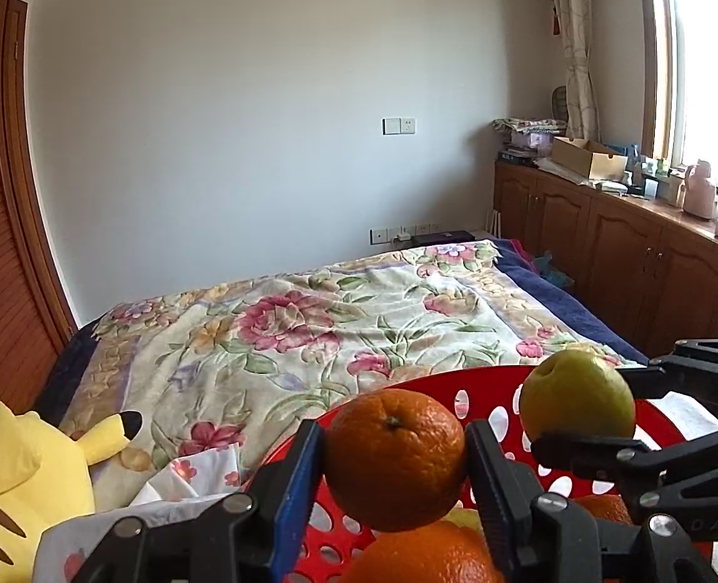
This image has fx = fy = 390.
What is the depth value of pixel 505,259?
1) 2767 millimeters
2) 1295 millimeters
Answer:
2
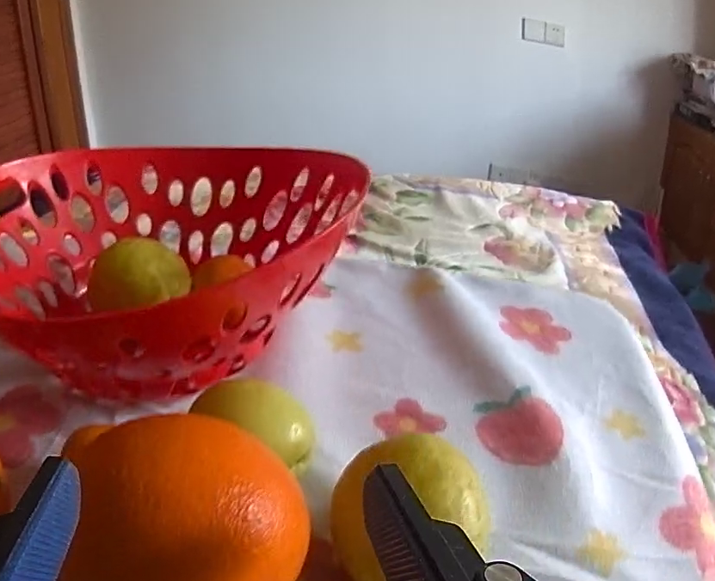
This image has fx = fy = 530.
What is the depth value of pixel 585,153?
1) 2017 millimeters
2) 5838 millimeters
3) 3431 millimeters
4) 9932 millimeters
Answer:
1
